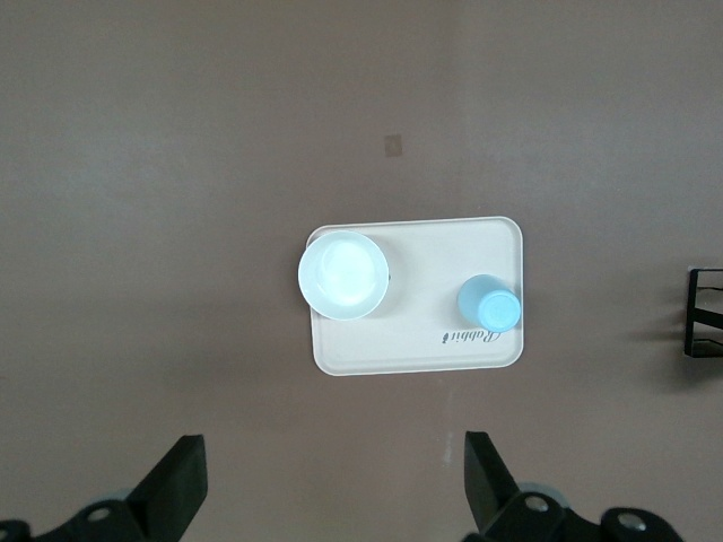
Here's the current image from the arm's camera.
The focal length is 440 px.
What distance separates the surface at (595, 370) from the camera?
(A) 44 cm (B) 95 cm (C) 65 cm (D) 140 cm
(C) 65 cm
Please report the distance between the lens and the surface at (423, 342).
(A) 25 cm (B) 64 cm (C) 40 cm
(B) 64 cm
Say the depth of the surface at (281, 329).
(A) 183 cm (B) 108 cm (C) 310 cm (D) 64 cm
(D) 64 cm
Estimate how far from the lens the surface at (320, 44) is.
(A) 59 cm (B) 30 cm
(A) 59 cm
